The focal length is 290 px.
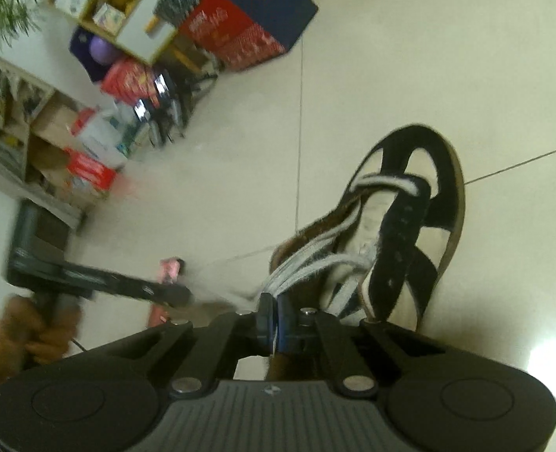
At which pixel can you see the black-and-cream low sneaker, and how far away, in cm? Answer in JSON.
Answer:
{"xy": [413, 214], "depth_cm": 14.8}

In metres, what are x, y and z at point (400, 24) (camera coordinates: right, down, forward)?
(0.177, -0.288, 0.320)

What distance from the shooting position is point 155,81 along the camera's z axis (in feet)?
2.487

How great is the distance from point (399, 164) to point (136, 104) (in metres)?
0.971

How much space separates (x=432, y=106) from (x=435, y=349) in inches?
9.93

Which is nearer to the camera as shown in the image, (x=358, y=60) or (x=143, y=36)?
(x=358, y=60)

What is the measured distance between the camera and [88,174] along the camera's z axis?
145.2 cm

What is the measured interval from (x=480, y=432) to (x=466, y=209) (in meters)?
0.191

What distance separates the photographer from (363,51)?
35.2cm

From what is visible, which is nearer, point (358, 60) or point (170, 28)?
point (358, 60)

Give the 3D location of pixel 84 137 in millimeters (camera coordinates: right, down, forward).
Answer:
(-1096, -506, 1340)

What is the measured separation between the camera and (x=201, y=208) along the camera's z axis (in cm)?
48.1

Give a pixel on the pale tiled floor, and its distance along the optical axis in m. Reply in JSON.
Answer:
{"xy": [354, 61], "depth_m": 0.356}

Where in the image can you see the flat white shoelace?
(308, 273)

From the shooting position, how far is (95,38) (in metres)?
0.853

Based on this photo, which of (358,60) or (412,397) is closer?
(412,397)

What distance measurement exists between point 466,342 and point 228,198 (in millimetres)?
360

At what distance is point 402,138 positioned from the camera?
0.188m

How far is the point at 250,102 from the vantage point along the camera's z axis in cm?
53.3

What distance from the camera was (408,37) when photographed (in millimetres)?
299
